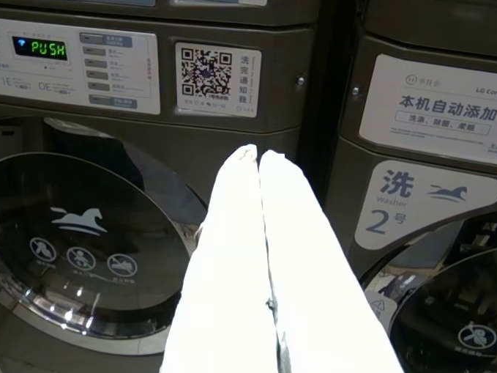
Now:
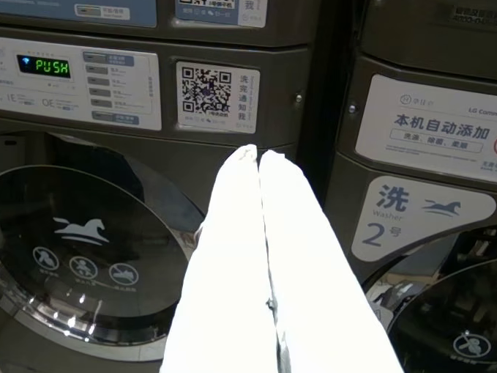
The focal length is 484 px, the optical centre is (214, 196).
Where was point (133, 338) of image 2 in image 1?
[131, 332]
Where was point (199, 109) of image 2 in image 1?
[199, 92]
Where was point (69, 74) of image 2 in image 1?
[65, 56]
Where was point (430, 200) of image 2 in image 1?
[435, 185]
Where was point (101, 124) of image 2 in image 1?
[99, 109]
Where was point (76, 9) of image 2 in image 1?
out of view
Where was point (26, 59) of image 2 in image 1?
[22, 41]
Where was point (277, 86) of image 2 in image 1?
[278, 67]
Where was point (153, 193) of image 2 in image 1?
[152, 181]
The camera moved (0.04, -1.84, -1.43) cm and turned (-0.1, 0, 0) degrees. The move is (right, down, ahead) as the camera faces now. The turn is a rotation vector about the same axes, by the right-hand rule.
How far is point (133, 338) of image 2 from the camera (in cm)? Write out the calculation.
Match in image 1: (131, 332)
Lens distortion: small
With the camera's turn undone = (131, 332) rotated by (0.1, 0, 0) degrees = (131, 331)
Shift in y = 331 - 338 = -7 px, too small to triangulate
Depth by eye ~ 94.9 cm
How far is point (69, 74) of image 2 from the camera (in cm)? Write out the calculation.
Match in image 1: (65, 56)
Lens distortion: small
With the camera's turn undone = (65, 56) rotated by (0.1, 0, 0) degrees = (65, 55)
Shift in y = 55 - 74 = -19 px
Pixels from centre = 55 - 196 = -141 px
Depth = (focal length * move down - pixels from centre * move ahead) / shift = (484 * (-1.84) - (-141) * (-1.43)) / (-19) = (-890.56 - 201.63) / (-19) = -1092.19 / (-19) = 57.5 cm
